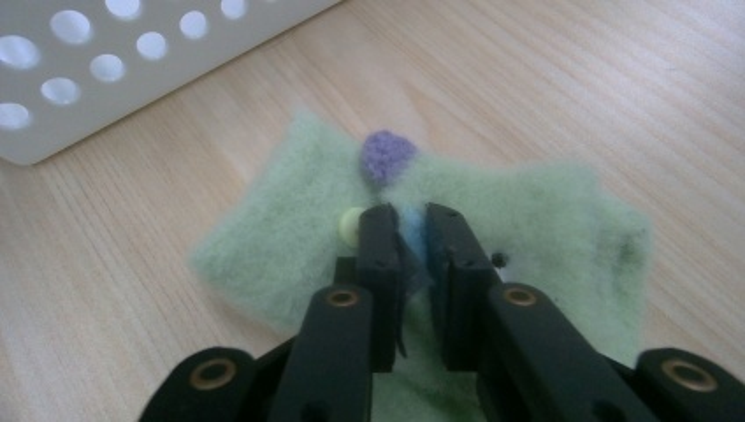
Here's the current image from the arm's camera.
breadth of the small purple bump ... 0.014 m
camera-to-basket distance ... 0.119 m
